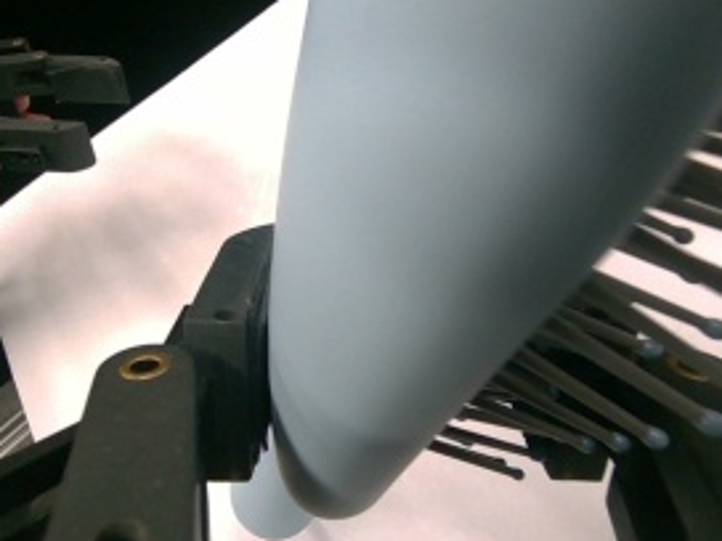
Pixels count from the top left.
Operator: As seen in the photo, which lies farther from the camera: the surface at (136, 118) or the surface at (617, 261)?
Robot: the surface at (136, 118)
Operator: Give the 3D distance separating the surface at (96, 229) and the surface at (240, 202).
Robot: about 4.7 inches
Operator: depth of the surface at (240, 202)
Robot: about 14.4 inches
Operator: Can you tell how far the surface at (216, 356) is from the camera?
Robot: about 3.1 inches
